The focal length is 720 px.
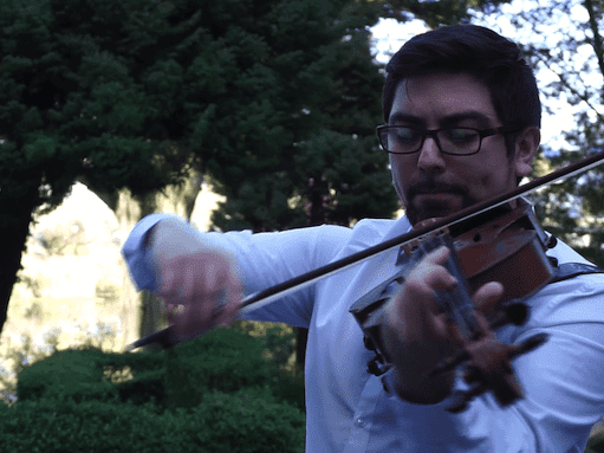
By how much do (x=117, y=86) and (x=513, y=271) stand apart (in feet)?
22.6

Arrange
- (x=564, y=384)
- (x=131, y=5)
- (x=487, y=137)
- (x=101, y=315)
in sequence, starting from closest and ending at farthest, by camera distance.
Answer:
1. (x=564, y=384)
2. (x=487, y=137)
3. (x=131, y=5)
4. (x=101, y=315)

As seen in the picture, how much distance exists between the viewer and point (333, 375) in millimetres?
1779

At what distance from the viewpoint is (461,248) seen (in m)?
1.69

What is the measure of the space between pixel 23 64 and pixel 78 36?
29.7 inches

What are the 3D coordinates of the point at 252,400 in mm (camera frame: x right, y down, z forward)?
(-514, 1799, 7473)

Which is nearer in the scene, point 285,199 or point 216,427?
point 216,427

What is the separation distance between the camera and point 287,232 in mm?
2106

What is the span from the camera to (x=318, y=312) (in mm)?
1936

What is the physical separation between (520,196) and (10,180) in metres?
7.02

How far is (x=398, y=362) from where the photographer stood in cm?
114

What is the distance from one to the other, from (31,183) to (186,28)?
258 centimetres

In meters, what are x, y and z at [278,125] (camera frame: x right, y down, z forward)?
(-0.28, -1.19, 8.56)

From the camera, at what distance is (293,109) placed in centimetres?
927

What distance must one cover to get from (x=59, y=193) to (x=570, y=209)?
7.16m

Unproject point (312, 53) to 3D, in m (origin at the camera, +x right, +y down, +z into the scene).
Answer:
(0.14, -2.19, 9.16)

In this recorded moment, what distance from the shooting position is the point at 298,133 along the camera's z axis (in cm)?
947

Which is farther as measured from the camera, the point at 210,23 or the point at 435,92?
the point at 210,23

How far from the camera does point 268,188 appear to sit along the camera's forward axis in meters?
10.4

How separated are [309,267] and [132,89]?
21.4ft

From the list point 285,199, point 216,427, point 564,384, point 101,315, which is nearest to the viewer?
point 564,384

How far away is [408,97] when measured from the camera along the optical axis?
1.72 m

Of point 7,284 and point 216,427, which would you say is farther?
point 7,284
